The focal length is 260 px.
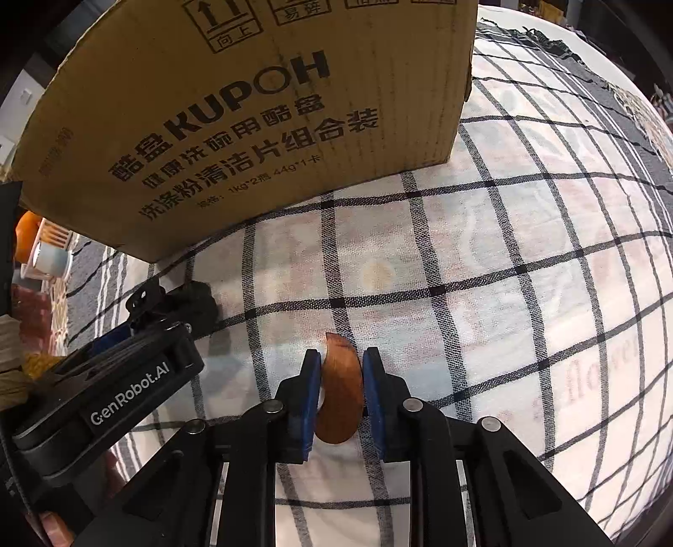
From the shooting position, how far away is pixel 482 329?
119mm

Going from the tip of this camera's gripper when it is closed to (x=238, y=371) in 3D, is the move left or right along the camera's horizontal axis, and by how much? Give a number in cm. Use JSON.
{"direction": "left", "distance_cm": 6.1}

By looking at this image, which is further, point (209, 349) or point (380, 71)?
point (209, 349)

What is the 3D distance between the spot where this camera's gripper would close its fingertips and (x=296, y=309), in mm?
38

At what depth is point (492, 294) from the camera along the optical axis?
121mm

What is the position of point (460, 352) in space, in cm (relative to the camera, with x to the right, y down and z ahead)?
(6.1, 3.2, 11.9)

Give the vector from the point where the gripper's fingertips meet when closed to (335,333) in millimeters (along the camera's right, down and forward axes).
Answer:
(-4, -14, 4)

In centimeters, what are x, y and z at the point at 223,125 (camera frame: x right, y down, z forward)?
(-4.7, -6.6, 8.1)

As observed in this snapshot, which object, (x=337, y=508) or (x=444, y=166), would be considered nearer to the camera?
(x=337, y=508)

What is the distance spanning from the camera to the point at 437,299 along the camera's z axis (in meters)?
0.127

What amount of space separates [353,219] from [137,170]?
0.392 ft

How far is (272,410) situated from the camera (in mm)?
78

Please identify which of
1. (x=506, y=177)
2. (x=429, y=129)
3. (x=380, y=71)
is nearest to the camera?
(x=380, y=71)

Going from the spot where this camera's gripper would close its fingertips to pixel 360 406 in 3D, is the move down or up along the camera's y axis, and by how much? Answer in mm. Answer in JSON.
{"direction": "down", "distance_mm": 19}

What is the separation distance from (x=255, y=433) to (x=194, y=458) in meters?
0.021

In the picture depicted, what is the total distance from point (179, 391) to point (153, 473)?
0.119m

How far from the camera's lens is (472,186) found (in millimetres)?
136

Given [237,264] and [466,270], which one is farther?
[237,264]

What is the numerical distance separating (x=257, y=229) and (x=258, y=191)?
0.103 feet

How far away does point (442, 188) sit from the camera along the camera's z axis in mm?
139

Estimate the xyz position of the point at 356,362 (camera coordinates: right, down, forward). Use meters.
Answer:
(0.008, 0.034, 0.120)

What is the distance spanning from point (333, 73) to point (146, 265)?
0.667 feet

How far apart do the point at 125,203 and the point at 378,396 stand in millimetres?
154

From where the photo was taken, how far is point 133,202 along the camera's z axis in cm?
9.9

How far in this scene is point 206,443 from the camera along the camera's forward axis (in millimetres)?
63

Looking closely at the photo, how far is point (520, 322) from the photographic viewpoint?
11.5cm

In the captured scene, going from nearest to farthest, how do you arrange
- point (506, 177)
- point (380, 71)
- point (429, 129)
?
1. point (380, 71)
2. point (429, 129)
3. point (506, 177)
